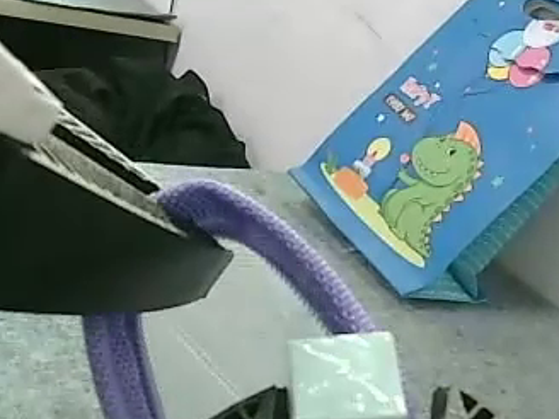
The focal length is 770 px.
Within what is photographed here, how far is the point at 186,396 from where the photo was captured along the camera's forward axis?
38.5 centimetres

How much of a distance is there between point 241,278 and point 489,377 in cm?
17.3

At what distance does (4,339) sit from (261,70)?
25.77 inches

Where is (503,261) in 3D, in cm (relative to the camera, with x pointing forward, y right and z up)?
(63.6, 19.0, -4.4)

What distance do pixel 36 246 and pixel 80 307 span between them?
0.015 m

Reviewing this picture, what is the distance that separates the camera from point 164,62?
1.241 meters

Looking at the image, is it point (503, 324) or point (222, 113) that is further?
point (222, 113)

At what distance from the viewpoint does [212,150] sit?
963 mm

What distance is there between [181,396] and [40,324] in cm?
9.0

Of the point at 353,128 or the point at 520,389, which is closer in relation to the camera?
the point at 520,389

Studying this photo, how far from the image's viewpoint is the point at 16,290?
0.112 m

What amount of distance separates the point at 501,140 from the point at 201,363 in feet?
0.909

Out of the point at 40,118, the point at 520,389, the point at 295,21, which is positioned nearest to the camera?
the point at 40,118

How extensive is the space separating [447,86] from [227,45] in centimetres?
53.1

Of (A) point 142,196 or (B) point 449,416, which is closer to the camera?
(B) point 449,416

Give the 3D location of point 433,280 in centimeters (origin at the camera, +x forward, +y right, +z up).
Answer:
(52.3, 10.6, -4.9)

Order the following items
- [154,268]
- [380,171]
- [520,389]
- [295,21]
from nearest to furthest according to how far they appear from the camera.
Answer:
[154,268] < [520,389] < [380,171] < [295,21]

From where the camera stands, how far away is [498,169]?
0.538 m

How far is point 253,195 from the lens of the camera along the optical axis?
2.149 feet

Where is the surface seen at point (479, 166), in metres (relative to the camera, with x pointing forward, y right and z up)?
(0.549, 0.145, 0.032)

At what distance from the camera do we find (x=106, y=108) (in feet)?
3.392

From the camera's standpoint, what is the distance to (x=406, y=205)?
1.873 feet

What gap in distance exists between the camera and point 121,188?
0.133 m
